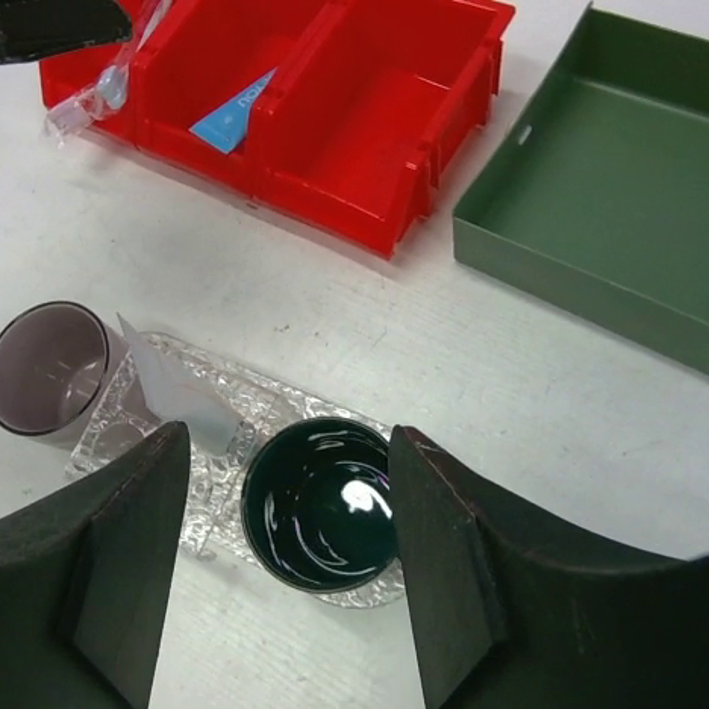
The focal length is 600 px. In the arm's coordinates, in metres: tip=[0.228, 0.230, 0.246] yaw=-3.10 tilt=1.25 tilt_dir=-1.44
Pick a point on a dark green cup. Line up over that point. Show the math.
Dark green cup: at (320, 508)
Spot straight below the gripper: (390, 529)
Offset right in the image ~ -0.042 m
Offset up in the image ~ 0.013 m
Image right, in the arm's axes = (cos(yaw), sin(yaw)) = (cos(-3.10), sin(-3.10)) = (-0.999, -0.042)
Image up, in the arm's axes = (-sin(yaw), cos(yaw)) = (0.042, -0.999)
Move = offset right * image right + offset up * image up = -0.042 * (-0.999, -0.042) + 0.013 * (0.042, -0.999) = (0.043, -0.011) m
Goal = tip + move = (0.228, 0.230) + (0.043, -0.011) = (0.271, 0.219) m
Length of the move = sqrt(0.043**2 + (-0.011)**2) = 0.044 m
Lined up before the move (within 0.02 m)? 0.044 >= 0.02, so no
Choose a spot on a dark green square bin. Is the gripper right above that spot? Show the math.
Dark green square bin: at (635, 228)
Spot straight below the gripper: (390, 529)
Offset right in the image ~ 0.175 m
Offset up in the image ~ 0.191 m
Image right, in the arm's axes = (cos(yaw), sin(yaw)) = (cos(-3.10), sin(-3.10)) = (-0.999, -0.042)
Image up, in the arm's axes = (-sin(yaw), cos(yaw)) = (0.042, -0.999)
Move = offset right * image right + offset up * image up = 0.175 * (-0.999, -0.042) + 0.191 * (0.042, -0.999) = (-0.167, -0.198) m
Goal = tip + move = (0.228, 0.230) + (-0.167, -0.198) = (0.061, 0.032) m
Length of the move = sqrt((-0.167)**2 + (-0.198)**2) = 0.259 m
Lined up (within 0.02 m)? 0.259 >= 0.02, so no
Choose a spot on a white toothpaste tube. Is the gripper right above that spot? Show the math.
White toothpaste tube: at (171, 388)
Spot straight below the gripper: (390, 529)
Offset right in the image ~ -0.082 m
Offset up in the image ~ 0.050 m
Image right, in the arm's axes = (cos(yaw), sin(yaw)) = (cos(-3.10), sin(-3.10)) = (-0.999, -0.042)
Image up, in the arm's axes = (-sin(yaw), cos(yaw)) = (0.042, -0.999)
Move = offset right * image right + offset up * image up = -0.082 * (-0.999, -0.042) + 0.050 * (0.042, -0.999) = (0.084, -0.047) m
Goal = tip + move = (0.228, 0.230) + (0.084, -0.047) = (0.312, 0.183) m
Length of the move = sqrt(0.084**2 + (-0.047)**2) = 0.096 m
Lined up (within 0.02 m)? 0.096 >= 0.02, so no
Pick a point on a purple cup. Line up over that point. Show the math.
Purple cup: at (44, 364)
Spot straight below the gripper: (390, 529)
Offset right in the image ~ -0.230 m
Offset up in the image ~ 0.112 m
Image right, in the arm's axes = (cos(yaw), sin(yaw)) = (cos(-3.10), sin(-3.10)) = (-0.999, -0.042)
Image up, in the arm's axes = (-sin(yaw), cos(yaw)) = (0.042, -0.999)
Move = offset right * image right + offset up * image up = -0.230 * (-0.999, -0.042) + 0.112 * (0.042, -0.999) = (0.234, -0.102) m
Goal = tip + move = (0.228, 0.230) + (0.234, -0.102) = (0.462, 0.128) m
Length of the move = sqrt(0.234**2 + (-0.102)**2) = 0.255 m
Lined up before the move (within 0.02 m)? 0.255 >= 0.02, so no
